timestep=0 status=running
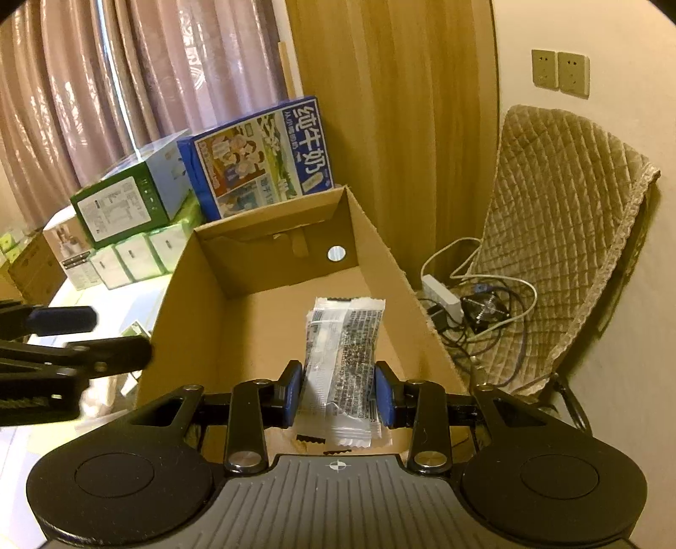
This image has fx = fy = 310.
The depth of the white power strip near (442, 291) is 75.7 cm.
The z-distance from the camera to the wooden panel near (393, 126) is 67.5 cm.
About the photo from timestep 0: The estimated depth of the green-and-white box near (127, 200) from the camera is 46.2 cm.
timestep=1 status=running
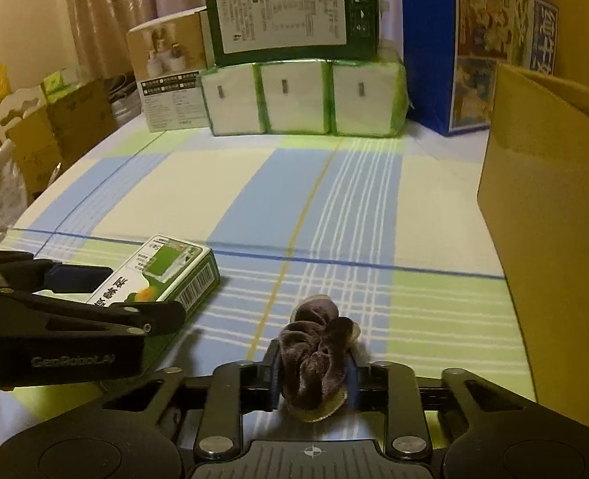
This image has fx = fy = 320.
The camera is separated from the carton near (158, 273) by 19.6 cm.
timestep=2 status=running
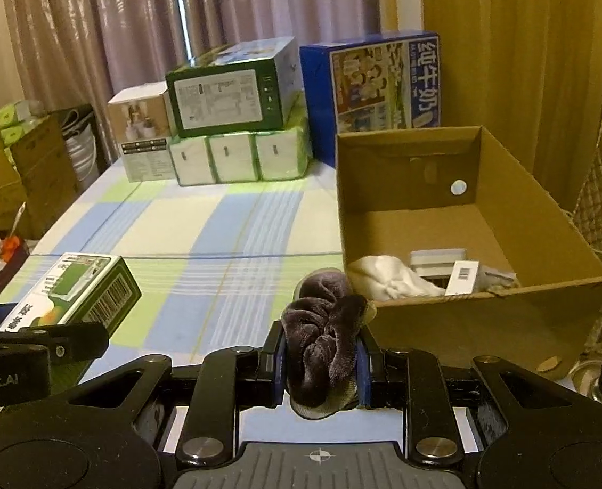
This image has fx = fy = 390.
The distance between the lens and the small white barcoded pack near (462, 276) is 38.0 cm.
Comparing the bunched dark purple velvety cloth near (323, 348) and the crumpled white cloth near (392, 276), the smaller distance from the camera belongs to the bunched dark purple velvety cloth.
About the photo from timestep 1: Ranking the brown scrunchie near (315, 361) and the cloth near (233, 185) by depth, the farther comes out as the cloth.
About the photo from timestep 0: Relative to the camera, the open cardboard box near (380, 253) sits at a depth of 29.3 cm.
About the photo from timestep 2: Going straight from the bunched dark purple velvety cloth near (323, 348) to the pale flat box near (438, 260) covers 32.2 cm.
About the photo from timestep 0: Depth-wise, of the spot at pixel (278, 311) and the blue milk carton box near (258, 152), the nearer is the spot at pixel (278, 311).
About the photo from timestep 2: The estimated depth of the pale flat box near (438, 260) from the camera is 41.3 cm.
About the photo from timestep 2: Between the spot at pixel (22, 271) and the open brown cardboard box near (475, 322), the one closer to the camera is the open brown cardboard box near (475, 322).
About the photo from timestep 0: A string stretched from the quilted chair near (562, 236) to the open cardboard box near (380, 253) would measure 46.3 cm.
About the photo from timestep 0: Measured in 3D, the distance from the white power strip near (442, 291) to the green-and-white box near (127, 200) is 71.8 cm.
